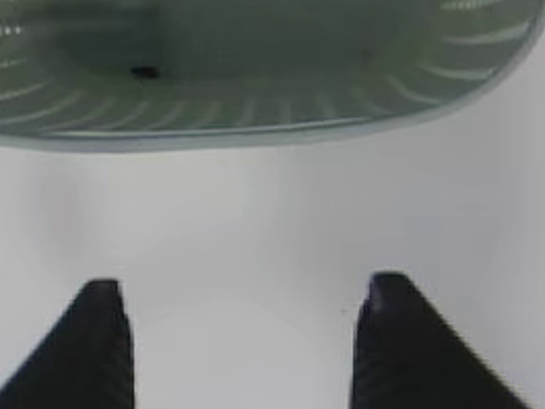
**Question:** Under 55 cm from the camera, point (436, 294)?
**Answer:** yes

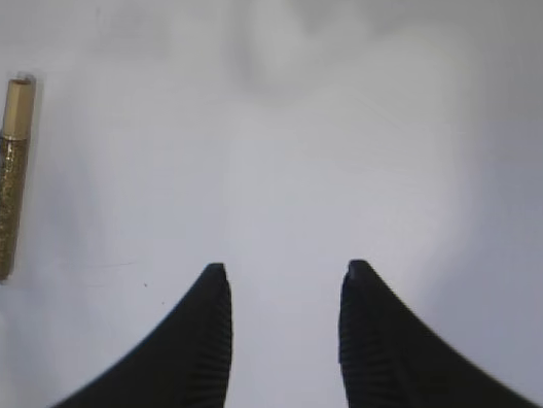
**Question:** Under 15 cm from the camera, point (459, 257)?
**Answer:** no

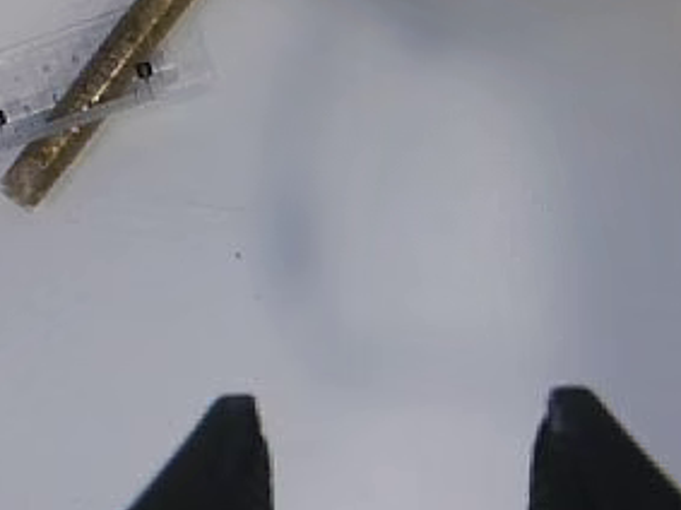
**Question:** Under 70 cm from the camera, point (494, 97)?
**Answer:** yes

